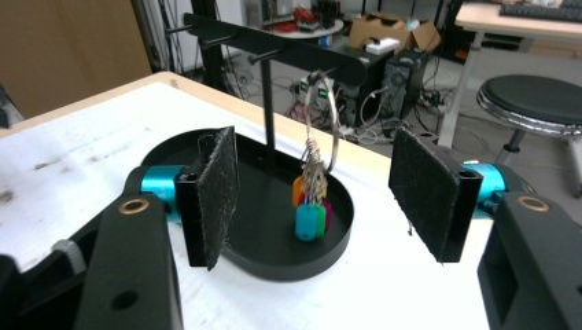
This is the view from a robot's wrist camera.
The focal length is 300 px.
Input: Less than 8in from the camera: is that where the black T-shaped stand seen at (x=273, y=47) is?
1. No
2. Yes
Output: 1
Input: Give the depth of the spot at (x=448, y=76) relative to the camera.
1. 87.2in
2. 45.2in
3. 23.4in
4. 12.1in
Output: 1
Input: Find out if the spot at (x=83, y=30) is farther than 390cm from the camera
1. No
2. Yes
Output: 1
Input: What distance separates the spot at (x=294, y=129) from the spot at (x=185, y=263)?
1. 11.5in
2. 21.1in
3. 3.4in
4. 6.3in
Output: 1
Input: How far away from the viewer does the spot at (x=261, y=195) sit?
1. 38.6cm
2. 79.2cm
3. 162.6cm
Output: 1
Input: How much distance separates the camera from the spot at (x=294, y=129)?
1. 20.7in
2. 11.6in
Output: 1
